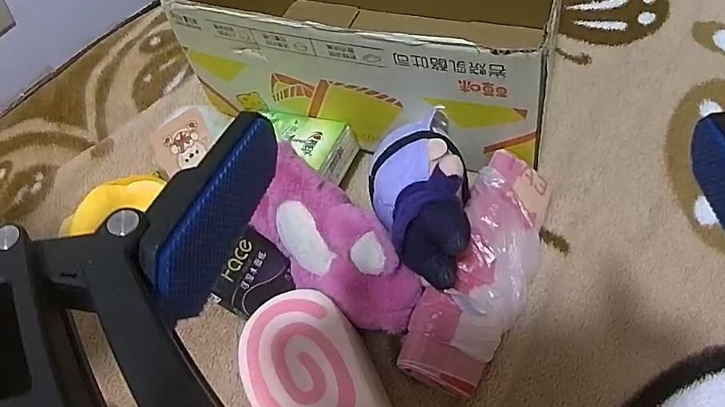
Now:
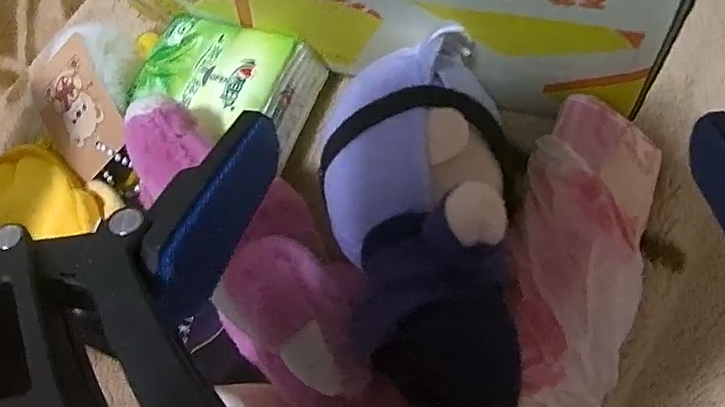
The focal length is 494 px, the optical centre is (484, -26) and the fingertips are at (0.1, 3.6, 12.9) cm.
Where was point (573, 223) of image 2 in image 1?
[497, 206]
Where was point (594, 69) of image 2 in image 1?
[507, 134]
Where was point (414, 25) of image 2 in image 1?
[419, 110]
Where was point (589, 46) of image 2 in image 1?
[503, 120]
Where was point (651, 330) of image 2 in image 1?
[550, 282]
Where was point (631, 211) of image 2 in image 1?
[532, 209]
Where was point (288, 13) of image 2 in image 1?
[345, 107]
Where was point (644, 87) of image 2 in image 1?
[536, 147]
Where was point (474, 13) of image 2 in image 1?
[448, 102]
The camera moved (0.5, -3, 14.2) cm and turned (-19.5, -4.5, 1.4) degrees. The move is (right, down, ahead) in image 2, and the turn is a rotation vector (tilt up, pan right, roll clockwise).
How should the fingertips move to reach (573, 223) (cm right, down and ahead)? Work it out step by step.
Same point in image 1: (497, 206)
Lens distortion: noticeable, but triangulation still works here
With the camera's turn undone = (497, 206) rotated by (19.5, 4.5, -1.4) degrees = (537, 23)
Parallax in y = 23 - 223 = -200 px
Pixels from centre = 23 - (-26) = 49 px
Depth = (focal length * move down - pixels from centre * move ahead) / parallax = (494 * (-3) - 49 * 14.2) / (-200) = (-1482 - 695.8) / (-200) = -2177.8 / (-200) = 10.9 cm
Right of the camera ~ 2.2 cm
Down from the camera ~ 6.1 cm
From the fingertips = (right, down, depth) - fingertips = (2.2, 6.1, 10.9) - (0.1, 3.6, 12.9) = (2.1, 2.5, -2.0) cm
Is that point where the fingertips would close? no
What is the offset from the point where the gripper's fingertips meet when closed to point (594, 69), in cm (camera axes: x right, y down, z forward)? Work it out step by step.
Same point in image 1: (507, 134)
Lens distortion: too large to triangulate
Depth ~ 12.8 cm
Right of the camera = (x - centre x) * depth / focal length = (594 - 484) * 12.8 / 494 = 2.9 cm
Down from the camera = (y - centre y) * depth / focal length = (69 - (-26)) * 12.8 / 494 = 2.5 cm
From the fingertips = (right, down, depth) - fingertips = (2.9, 2.5, 12.8) - (0.1, 3.6, 12.9) = (2.8, -1.1, -0.1) cm
Is that point where the fingertips would close? maybe
